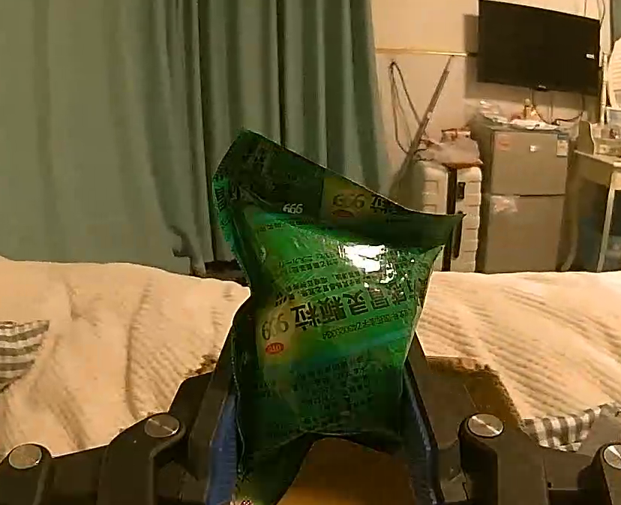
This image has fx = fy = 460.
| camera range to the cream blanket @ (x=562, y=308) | 54.6 cm |
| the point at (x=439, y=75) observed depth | 213.8 cm |
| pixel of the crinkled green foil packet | (x=329, y=308) |
